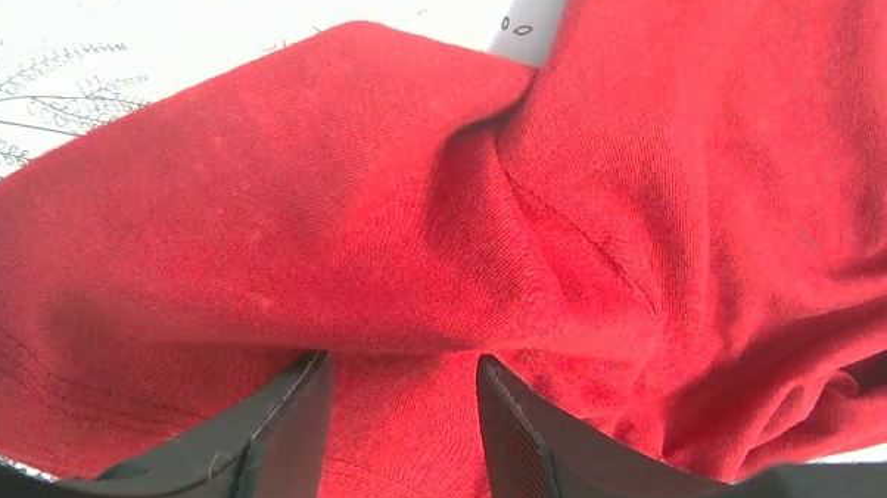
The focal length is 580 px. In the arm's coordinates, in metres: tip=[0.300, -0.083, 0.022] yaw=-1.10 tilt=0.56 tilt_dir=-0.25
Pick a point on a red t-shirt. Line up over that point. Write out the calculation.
Red t-shirt: pixel (388, 202)
Where the gripper would land: (396, 362)
Error right in the image ≈ -0.001 m
Error up in the image ≈ 0.043 m
Image right, in the arm's axes = (cos(yaw), sin(yaw)) = (cos(-1.10), sin(-1.10)) = (0.454, -0.891)
Image up, in the arm's axes = (-sin(yaw), cos(yaw)) = (0.891, 0.454)
Move = error right × image right + error up × image up = -0.001 × (0.454, -0.891) + 0.043 × (0.891, 0.454) = (0.038, 0.020) m
New position = tip + move = (0.300, -0.083) + (0.038, 0.020) = (0.338, -0.063) m
Distance to move = √(0.038² + 0.020²) = 0.043 m
Already lined up (within 0.02 m)? 0.043 ≥ 0.02, so no
